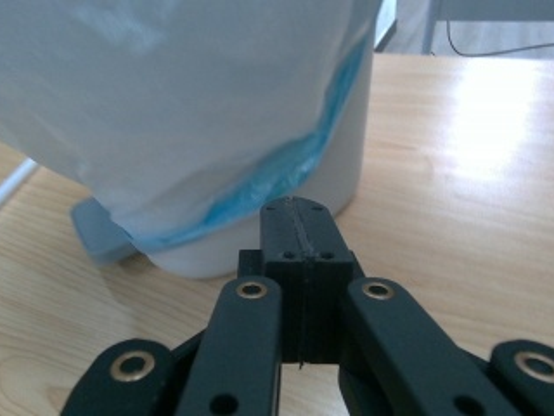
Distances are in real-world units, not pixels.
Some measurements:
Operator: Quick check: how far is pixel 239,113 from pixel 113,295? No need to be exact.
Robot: 159 mm
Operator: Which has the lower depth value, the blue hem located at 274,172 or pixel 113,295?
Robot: the blue hem located at 274,172
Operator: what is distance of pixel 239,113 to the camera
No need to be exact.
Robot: 152 mm
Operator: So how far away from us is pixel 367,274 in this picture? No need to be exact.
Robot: 234 mm
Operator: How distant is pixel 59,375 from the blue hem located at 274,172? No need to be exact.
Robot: 163 mm
